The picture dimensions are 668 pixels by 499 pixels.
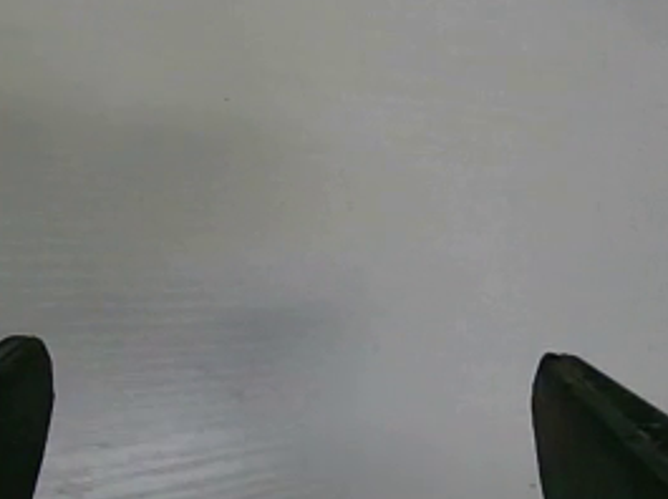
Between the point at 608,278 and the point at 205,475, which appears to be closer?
the point at 205,475

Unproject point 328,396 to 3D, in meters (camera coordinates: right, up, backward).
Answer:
(-0.001, -0.038, -0.257)

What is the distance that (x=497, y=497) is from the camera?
0.297 meters

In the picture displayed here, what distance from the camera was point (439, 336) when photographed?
278 mm

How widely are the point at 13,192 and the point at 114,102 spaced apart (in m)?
0.030

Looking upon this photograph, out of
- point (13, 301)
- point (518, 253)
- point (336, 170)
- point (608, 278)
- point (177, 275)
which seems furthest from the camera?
point (608, 278)

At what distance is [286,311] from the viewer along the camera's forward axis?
24.7cm

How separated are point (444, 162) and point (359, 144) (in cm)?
3.0

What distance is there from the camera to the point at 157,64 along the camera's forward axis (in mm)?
222

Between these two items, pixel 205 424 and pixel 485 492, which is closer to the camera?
pixel 205 424

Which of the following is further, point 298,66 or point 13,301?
point 298,66

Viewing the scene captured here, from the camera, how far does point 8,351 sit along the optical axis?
0.139 metres

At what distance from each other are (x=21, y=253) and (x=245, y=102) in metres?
0.064

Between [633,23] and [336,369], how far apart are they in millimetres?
150

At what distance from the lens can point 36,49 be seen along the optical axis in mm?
205

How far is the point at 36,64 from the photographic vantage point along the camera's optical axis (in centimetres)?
20.6

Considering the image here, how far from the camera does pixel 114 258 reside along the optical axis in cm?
22.0

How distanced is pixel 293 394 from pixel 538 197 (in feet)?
0.324

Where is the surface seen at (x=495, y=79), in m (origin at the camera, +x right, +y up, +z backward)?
(0.046, 0.048, -0.281)

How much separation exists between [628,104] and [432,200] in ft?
0.283

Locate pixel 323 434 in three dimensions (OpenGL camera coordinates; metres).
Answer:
(-0.003, -0.048, -0.257)

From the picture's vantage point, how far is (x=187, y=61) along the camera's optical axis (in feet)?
0.740

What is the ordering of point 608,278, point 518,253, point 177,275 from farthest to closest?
1. point 608,278
2. point 518,253
3. point 177,275
